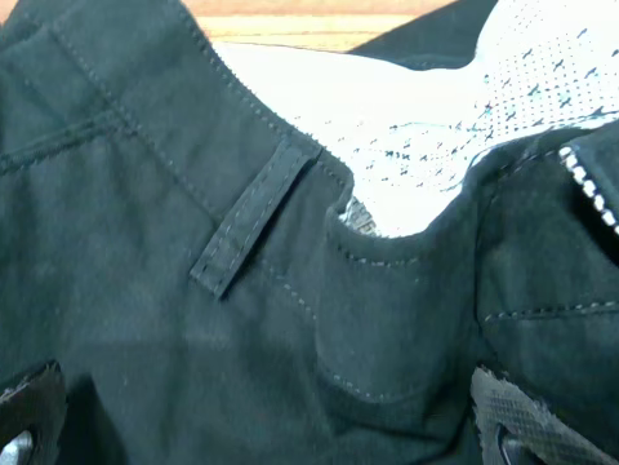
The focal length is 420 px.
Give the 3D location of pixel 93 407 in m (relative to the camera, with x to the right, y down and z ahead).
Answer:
(-0.051, 0.042, 0.095)

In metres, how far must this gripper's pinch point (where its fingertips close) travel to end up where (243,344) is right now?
0.01

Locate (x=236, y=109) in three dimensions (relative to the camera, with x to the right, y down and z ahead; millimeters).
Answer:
(-23, -39, 131)

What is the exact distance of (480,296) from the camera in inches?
4.46

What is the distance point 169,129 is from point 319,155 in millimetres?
46

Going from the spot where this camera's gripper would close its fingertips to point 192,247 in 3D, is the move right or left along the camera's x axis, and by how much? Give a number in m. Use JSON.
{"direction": "left", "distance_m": 0.023}

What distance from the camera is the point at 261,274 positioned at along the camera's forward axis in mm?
116

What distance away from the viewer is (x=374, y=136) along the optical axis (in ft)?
0.43

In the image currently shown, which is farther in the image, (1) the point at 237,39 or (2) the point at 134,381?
(1) the point at 237,39

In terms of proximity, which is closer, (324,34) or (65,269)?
(65,269)

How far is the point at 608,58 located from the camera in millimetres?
108

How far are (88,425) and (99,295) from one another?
31mm

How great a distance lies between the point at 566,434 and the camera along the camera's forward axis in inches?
2.75

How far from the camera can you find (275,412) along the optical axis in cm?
9.9

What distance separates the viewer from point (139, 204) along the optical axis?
116mm

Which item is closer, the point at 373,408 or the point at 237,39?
the point at 373,408

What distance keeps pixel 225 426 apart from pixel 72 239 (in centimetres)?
6.2

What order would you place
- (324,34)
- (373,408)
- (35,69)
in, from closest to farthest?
(373,408) → (35,69) → (324,34)

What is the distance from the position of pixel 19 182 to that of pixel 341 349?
92 mm

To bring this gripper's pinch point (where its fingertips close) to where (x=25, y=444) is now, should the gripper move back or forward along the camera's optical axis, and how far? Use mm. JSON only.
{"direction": "back", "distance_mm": 18}

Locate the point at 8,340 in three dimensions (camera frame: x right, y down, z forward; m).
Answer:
(-0.071, 0.025, 0.092)

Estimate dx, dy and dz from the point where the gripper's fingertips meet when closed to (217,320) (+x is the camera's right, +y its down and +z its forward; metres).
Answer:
(-0.014, -0.011, 0.013)

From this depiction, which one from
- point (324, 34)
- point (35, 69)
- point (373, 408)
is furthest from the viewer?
point (324, 34)

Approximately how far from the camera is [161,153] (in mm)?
123

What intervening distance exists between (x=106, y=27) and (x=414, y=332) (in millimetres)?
127

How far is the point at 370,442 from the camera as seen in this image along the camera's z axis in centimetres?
9.8

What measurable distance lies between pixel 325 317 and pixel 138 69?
9.5 cm
